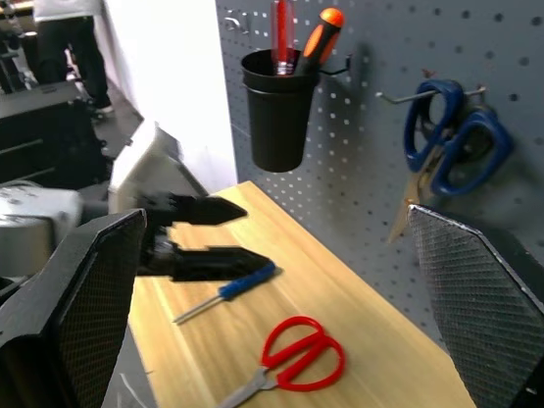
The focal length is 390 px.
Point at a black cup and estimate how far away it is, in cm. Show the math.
Location: (278, 98)
Endpoints: (249, 112), (310, 108)
Size in the image = √((310 - 249)² + (112 - 108)²) = 61 px
Physical size ≈ 6.6 cm
Distance from the camera = focal length × physical size / size in the image = 390 × 6.6 / 61 = 42.2 cm
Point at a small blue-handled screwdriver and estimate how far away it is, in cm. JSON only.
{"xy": [228, 291], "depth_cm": 52.1}
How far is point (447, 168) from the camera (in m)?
0.308
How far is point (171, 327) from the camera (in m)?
0.487
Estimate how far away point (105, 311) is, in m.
0.075
